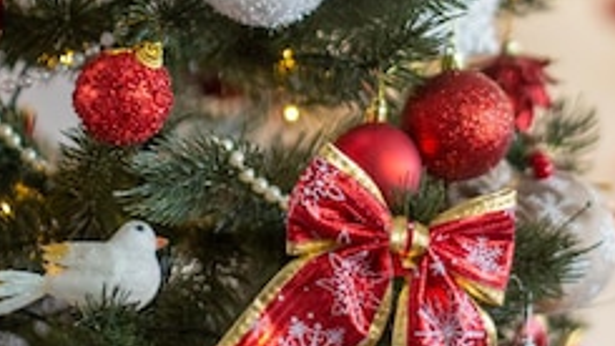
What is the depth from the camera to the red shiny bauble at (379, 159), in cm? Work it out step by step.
Edge pixels: (355, 125), (417, 193)
Physical size across the line of sight ≈ 4.7 cm
Size in pixels = √((417 - 355)² + (193 - 125)²) = 92 px
Focal length ≈ 1710 px
Distance = focal length × physical size / size in pixels = 1710 × 4.7 / 92 = 87.4 cm
